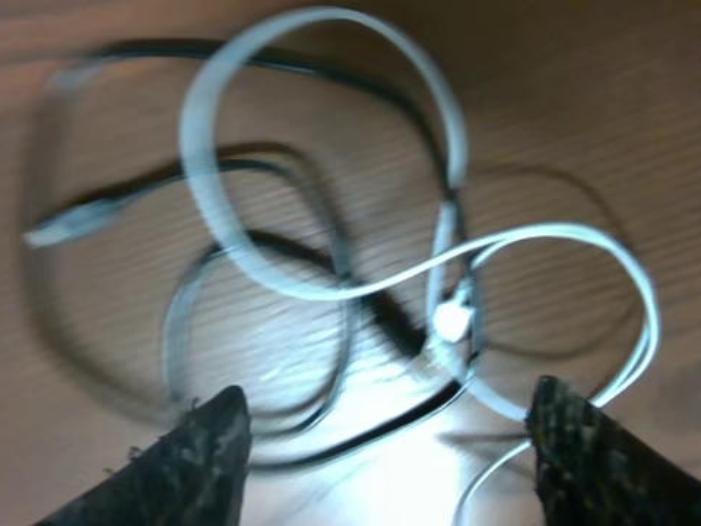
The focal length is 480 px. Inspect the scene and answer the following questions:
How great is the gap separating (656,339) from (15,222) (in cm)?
26.5

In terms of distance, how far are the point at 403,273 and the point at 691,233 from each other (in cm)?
11.9

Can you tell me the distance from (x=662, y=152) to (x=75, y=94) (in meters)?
0.22

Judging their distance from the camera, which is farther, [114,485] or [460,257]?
[460,257]

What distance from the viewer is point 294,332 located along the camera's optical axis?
197 millimetres

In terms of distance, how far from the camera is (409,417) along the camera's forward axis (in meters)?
0.21

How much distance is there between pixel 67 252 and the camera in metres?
0.19

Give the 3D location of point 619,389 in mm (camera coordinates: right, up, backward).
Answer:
(119, -56, -202)

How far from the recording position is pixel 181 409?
0.21 metres

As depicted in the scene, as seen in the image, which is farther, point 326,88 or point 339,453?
point 339,453

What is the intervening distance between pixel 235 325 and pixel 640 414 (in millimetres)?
183

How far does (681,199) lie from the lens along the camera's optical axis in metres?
0.18

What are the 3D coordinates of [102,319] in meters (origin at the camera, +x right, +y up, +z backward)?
(-0.100, -0.023, -0.197)

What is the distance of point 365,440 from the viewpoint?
21.0cm

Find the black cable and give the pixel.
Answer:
(184, 298)

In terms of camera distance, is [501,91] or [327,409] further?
[327,409]

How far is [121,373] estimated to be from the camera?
203 mm

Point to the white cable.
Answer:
(295,287)

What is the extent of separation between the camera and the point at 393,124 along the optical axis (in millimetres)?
176
